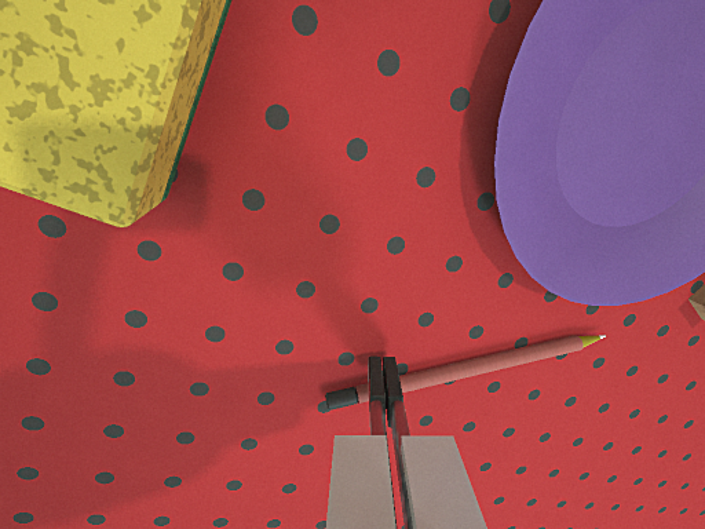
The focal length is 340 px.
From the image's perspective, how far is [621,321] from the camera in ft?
0.587

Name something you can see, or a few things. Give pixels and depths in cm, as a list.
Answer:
- plate (606, 149): 13.3 cm
- pen (467, 368): 16.1 cm

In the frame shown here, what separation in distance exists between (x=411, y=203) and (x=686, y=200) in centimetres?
12.5

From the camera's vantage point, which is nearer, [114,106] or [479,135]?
[114,106]

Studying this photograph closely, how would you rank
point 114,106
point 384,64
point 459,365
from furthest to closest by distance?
point 459,365 > point 384,64 > point 114,106

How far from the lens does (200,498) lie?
168mm

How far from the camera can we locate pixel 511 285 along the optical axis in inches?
6.10

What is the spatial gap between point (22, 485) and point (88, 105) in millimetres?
169

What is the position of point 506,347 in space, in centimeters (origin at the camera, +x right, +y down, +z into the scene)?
(7.6, 4.1, 17.0)

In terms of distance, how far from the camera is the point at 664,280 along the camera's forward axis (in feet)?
0.499

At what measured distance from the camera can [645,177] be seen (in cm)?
14.1

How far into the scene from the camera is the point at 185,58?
75mm

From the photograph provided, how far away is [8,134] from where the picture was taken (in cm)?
7.2

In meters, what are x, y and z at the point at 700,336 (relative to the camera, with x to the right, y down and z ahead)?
(0.201, 0.042, 0.197)

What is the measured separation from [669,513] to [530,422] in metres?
0.211

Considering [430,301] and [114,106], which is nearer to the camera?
[114,106]

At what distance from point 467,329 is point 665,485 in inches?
9.89

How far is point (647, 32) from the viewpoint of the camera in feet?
0.388
